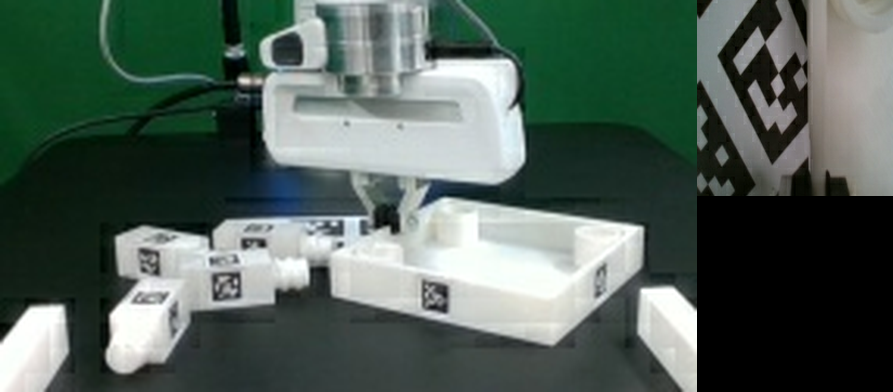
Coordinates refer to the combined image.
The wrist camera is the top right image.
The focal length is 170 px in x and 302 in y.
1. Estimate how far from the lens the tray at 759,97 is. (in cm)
The camera is 10.3 cm from the tray at 759,97.
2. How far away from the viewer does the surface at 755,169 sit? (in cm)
Close to 11.2 cm.
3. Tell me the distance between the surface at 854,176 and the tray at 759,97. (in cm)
approx 7.1 cm
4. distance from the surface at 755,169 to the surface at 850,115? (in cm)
Approximately 6.4 cm.
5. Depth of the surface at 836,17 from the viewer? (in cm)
It's 9.9 cm away.
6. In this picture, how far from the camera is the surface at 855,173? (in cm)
11.6 cm, roughly.
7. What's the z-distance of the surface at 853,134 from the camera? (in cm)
Around 11.1 cm.
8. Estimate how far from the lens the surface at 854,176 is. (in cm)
It's roughly 11.6 cm from the lens.
